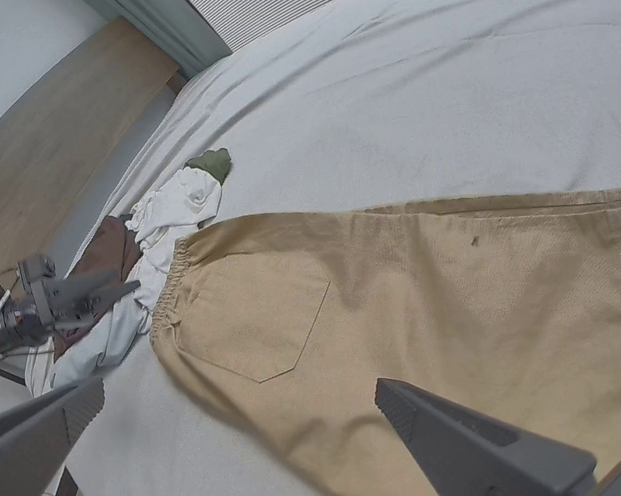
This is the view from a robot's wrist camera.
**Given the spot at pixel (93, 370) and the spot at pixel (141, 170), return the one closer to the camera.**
spot at pixel (93, 370)

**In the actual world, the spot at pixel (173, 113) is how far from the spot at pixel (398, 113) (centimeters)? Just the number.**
93.5

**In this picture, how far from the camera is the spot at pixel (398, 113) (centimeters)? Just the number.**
35.2

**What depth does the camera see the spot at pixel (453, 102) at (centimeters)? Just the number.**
31.7

